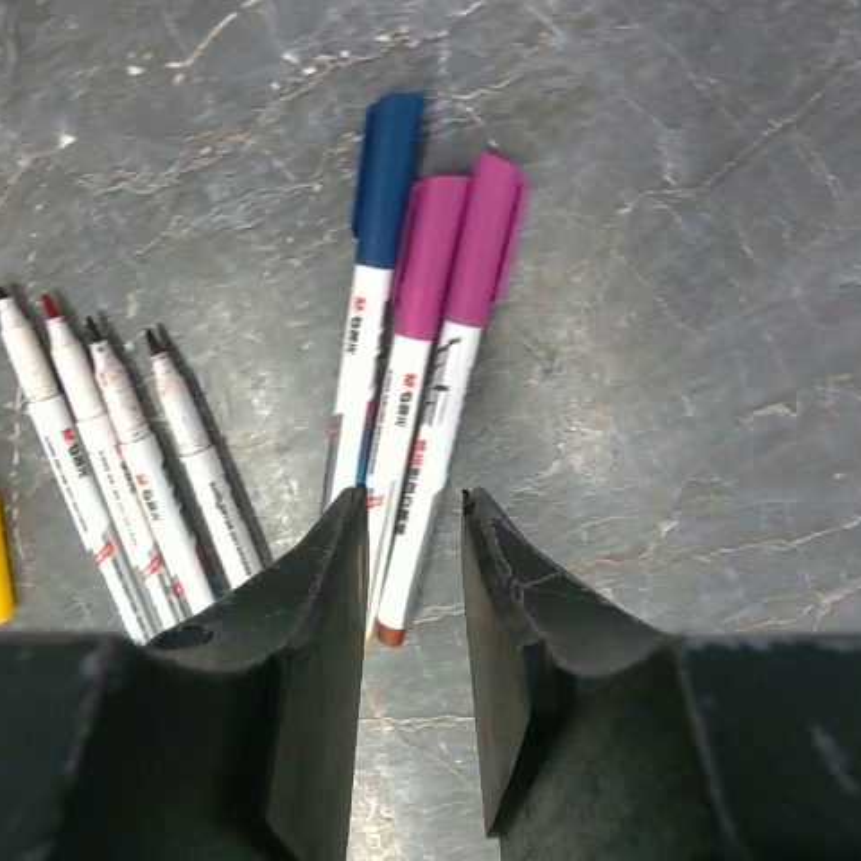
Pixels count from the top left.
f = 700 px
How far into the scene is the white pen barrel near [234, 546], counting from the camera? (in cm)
approximately 21.1 centimetres

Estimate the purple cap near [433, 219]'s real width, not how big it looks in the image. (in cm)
approximately 1.4 centimetres

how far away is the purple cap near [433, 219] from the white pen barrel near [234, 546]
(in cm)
approximately 11.2 centimetres

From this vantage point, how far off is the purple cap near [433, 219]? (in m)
approximately 0.173 metres

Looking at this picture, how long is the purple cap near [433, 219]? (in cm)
approximately 4.0 centimetres

